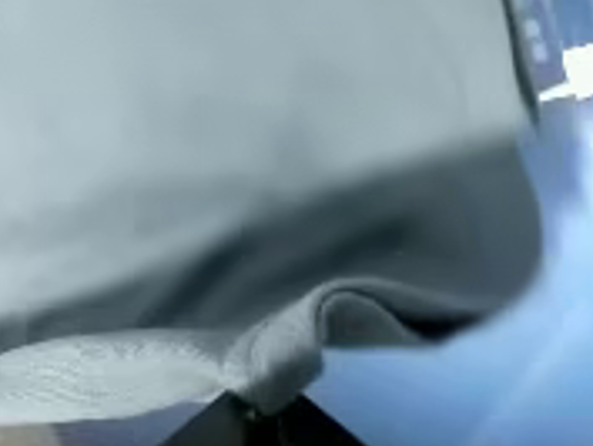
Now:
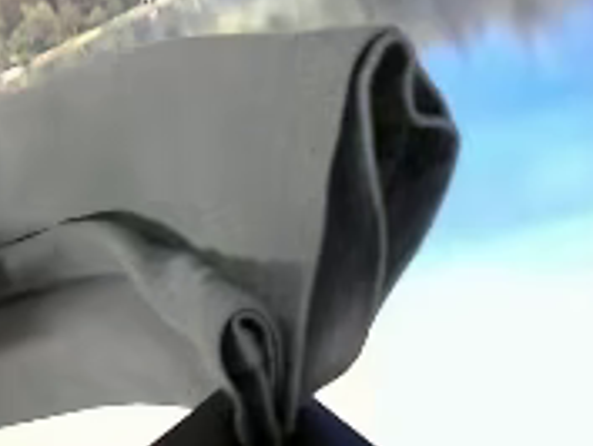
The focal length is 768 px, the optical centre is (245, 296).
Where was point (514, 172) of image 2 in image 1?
out of view
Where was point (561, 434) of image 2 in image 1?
out of view
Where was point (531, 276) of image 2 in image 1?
out of view
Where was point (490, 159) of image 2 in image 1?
out of view
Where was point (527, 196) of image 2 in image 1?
out of view
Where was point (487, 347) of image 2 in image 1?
out of view
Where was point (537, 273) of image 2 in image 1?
out of view
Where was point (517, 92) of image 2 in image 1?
out of view
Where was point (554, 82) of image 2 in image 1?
out of view
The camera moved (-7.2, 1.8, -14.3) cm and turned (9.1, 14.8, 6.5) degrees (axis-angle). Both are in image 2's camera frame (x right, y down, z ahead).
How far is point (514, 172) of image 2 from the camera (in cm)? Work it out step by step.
In image 1: out of view, so can't triangulate
Estimated depth ≈ 34.1 cm
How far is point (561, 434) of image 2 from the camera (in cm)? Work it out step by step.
In image 1: out of view, so can't triangulate
Estimated depth ≈ 37.4 cm
